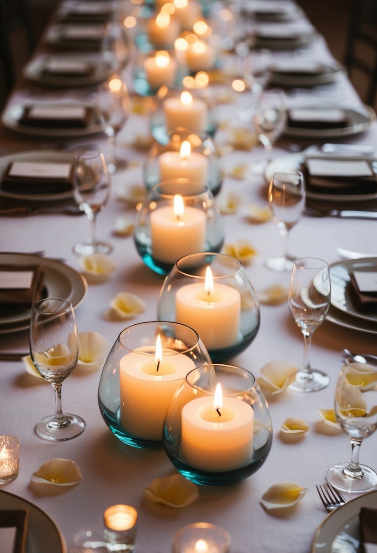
### What distance separates the textured glass votive at (177, 224) from the camera? Measure in metres. Answer in JSON.
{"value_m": 1.69}

### Not the length, the width: how wide is the textured glass votive at (177, 224)? Measure in metres. Answer in JSON.
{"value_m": 0.15}

### real length of the round glass votive holder at (146, 379)? Measure in metres. Answer in JSON.
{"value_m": 0.16}

